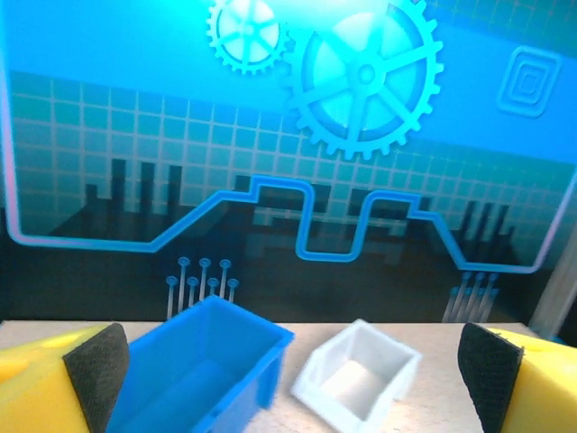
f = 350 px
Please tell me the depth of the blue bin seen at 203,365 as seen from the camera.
56.0 cm
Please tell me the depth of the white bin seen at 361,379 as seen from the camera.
59.7 cm
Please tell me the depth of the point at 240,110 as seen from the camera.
56.5 cm
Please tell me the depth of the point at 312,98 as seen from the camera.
58.4 cm
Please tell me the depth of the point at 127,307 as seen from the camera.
63.0 cm
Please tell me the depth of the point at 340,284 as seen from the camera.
71.7 cm
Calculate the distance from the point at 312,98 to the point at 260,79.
9.2 cm
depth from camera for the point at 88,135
53.0 cm
